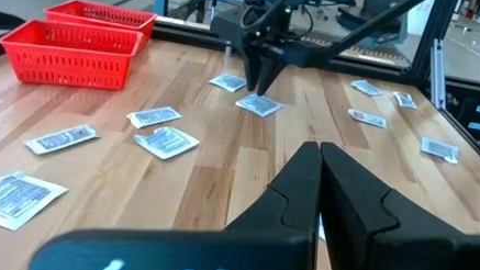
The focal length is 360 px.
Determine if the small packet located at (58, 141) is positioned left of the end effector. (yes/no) yes
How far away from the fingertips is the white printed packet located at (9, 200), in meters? 0.311 m
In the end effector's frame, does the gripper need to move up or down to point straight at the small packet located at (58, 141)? down
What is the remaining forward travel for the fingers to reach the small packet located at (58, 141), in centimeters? 23.8 cm
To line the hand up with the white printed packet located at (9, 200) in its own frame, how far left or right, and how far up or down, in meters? 0.245 m left; 0.121 m down
